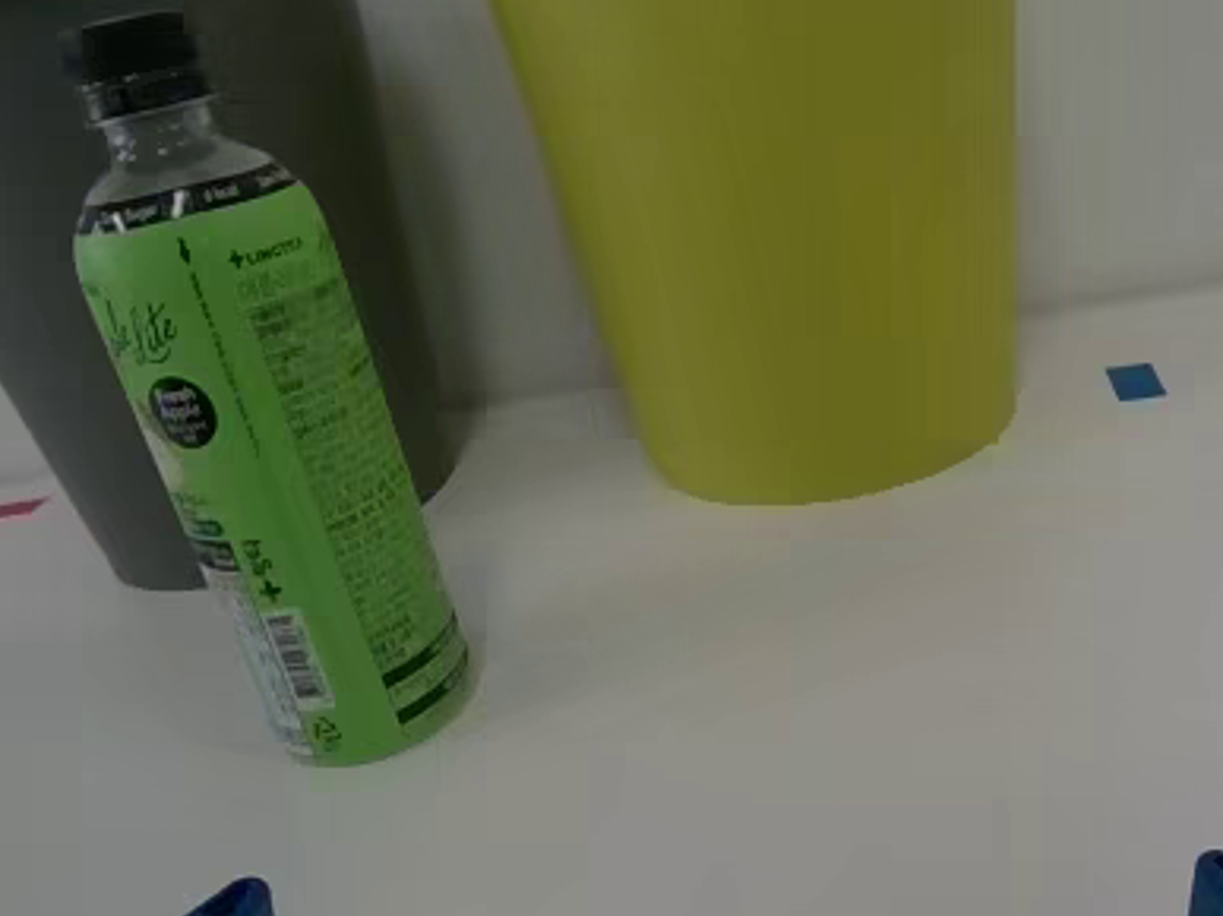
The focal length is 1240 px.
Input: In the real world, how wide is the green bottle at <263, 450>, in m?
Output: Approx. 0.063 metres
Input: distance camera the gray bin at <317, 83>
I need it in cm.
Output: Approx. 45.8 centimetres
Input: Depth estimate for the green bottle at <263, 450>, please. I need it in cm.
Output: Approx. 32.2 centimetres
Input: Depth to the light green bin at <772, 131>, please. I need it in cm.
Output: Approx. 40.2 centimetres
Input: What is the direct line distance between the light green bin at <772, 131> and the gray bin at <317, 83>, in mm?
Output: Approx. 180 millimetres
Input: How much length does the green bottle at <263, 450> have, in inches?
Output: Approx. 8.2 inches
